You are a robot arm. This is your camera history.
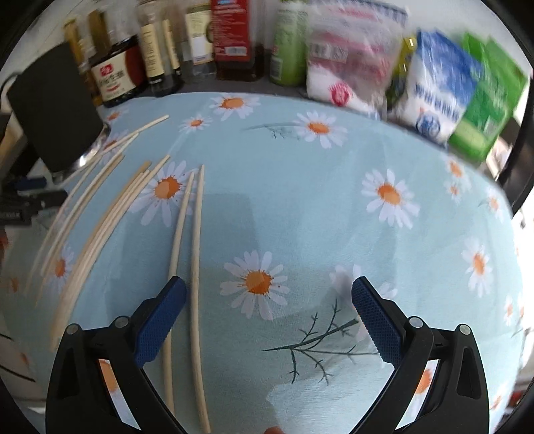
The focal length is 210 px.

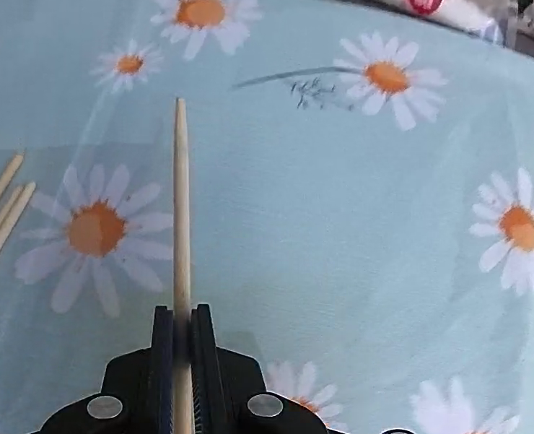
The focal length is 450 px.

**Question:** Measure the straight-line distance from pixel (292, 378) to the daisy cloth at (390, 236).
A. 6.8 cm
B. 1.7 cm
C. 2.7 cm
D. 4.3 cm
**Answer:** A.

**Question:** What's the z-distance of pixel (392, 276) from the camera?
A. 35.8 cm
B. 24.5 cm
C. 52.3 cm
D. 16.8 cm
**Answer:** D.

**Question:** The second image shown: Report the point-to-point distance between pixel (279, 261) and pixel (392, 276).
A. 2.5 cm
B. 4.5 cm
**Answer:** B.

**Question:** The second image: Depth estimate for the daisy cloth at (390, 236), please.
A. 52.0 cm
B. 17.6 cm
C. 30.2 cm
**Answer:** B.

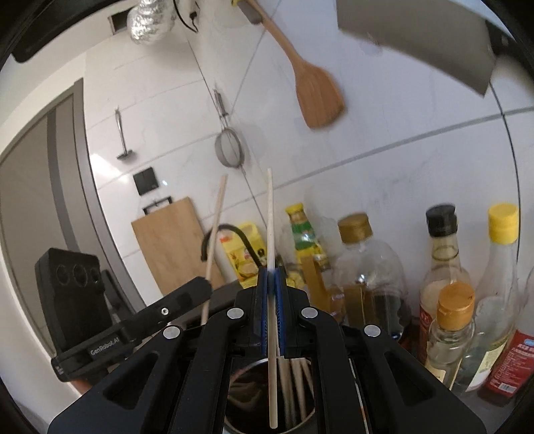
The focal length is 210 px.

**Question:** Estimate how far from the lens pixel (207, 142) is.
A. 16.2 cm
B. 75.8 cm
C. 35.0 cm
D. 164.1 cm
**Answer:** B.

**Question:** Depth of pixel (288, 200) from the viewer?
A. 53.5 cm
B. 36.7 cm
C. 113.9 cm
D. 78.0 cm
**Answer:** A.

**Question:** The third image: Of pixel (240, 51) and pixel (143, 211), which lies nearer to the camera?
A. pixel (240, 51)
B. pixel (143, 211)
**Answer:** A.

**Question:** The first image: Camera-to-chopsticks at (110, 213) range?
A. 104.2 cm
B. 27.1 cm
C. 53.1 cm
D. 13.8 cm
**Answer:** D.

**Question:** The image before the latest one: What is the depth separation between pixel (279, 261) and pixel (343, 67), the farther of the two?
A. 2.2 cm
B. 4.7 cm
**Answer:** B.

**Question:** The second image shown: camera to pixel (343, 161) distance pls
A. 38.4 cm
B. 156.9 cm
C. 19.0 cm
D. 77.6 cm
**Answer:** C.

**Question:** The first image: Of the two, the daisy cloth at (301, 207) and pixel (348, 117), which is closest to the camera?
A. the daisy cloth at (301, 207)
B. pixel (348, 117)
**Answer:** A.

